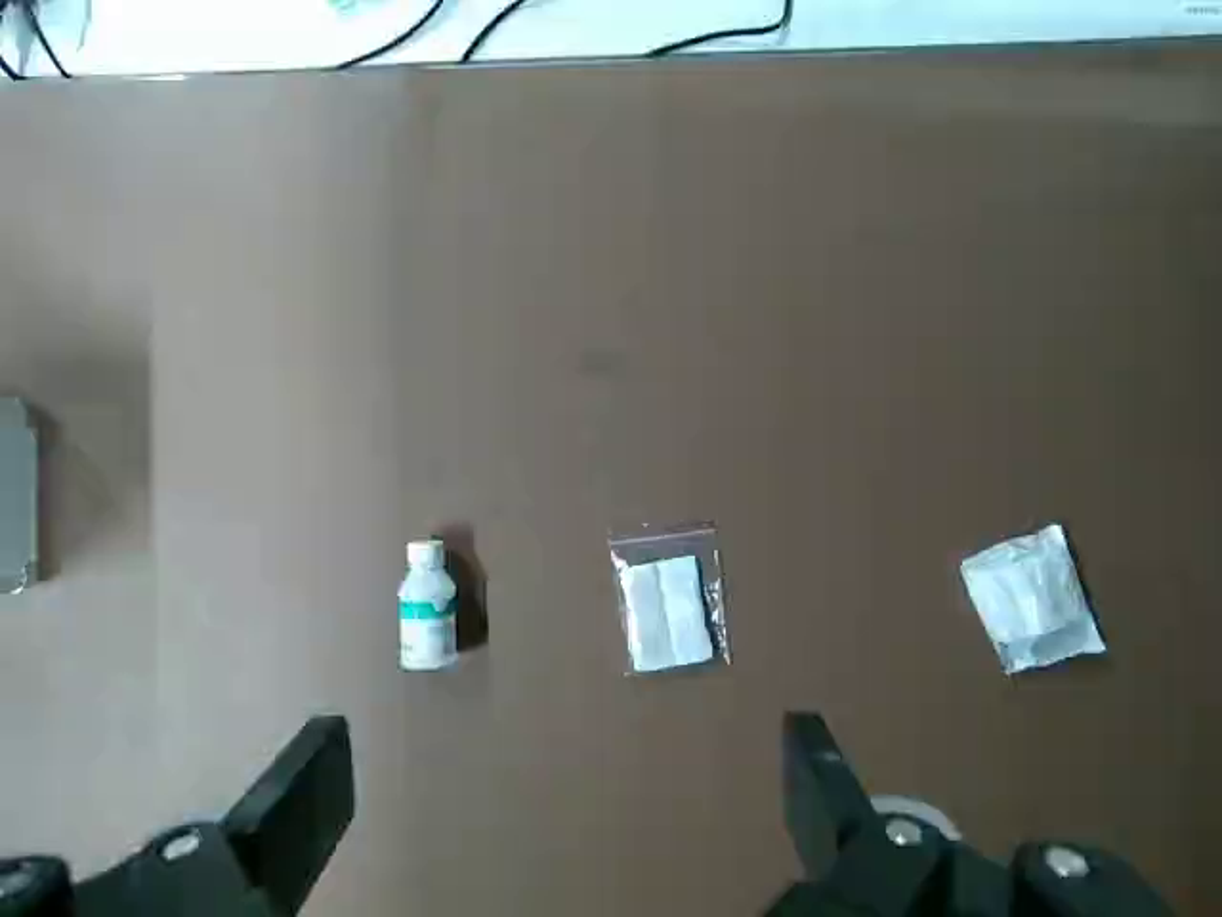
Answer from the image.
Prompt: Planning a pinch grasp: is the white gauze packet at (1024,587) narrower than the 2in finger gap?
[A] Yes
[B] No
Response: [B]

Prompt: What's the minimum gripper opening that fits around the small bottle?
[A] 15.6in
[B] 3.5in
[C] 7.4in
[D] 1.6in
Response: [D]

Prompt: How long is the small bottle physically?
[A] 6.8in
[B] 4.0in
Response: [B]

